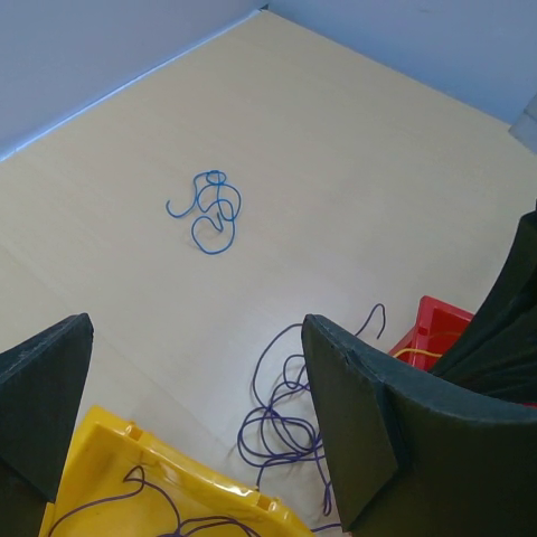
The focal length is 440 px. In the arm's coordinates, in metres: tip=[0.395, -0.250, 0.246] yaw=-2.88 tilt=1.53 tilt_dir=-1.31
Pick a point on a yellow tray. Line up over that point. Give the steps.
Yellow tray: pixel (110, 446)
Spot straight below the gripper: (192, 473)
Error right in the picture ≈ -0.059 m
Error up in the picture ≈ 0.009 m
Picture right, in the arm's axes = (cos(yaw), sin(yaw)) = (cos(-2.88), sin(-2.88)) = (-0.966, -0.259)
Picture up, in the arm's axes = (-sin(yaw), cos(yaw)) = (0.259, -0.966)
Move = error right × picture right + error up × picture up = -0.059 × (-0.966, -0.259) + 0.009 × (0.259, -0.966) = (0.059, 0.007) m
New position = tip + move = (0.395, -0.250) + (0.059, 0.007) = (0.454, -0.243) m
Distance to move = √(0.059² + 0.007²) = 0.059 m
Lined up before the move (within 0.02 m)? 0.059 ≥ 0.02, so no
